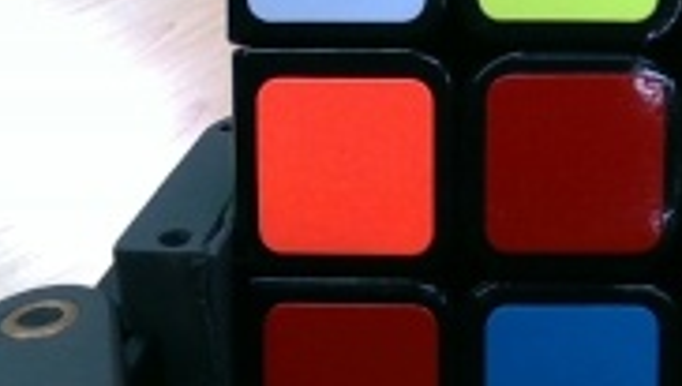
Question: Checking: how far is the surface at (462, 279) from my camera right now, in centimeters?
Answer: 7.4

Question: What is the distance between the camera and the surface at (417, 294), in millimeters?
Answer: 74

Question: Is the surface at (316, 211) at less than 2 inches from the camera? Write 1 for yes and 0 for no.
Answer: 0

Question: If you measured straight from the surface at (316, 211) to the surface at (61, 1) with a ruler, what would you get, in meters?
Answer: 0.348

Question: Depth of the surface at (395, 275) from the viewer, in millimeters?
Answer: 75

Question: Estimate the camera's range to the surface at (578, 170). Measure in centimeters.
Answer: 7.0

